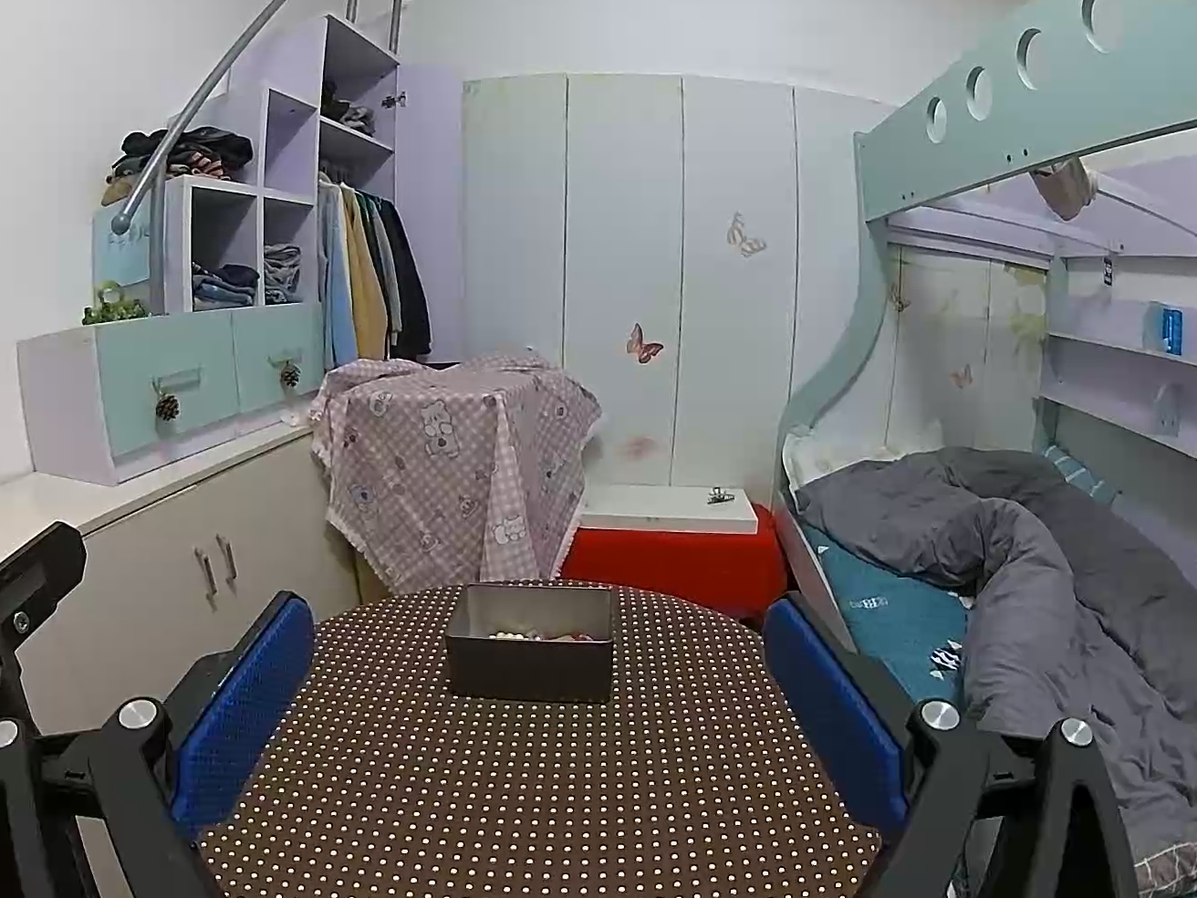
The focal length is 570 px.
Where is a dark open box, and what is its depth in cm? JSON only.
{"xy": [531, 655], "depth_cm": 44.8}
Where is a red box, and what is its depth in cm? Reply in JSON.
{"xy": [668, 553], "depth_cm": 165.0}
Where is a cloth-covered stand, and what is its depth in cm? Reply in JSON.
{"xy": [449, 466], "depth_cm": 130.1}
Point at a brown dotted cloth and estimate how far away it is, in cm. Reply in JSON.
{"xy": [540, 831], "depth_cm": 31.8}
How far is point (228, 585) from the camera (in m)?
0.99
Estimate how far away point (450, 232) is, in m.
1.83
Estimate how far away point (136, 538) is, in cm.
76.1
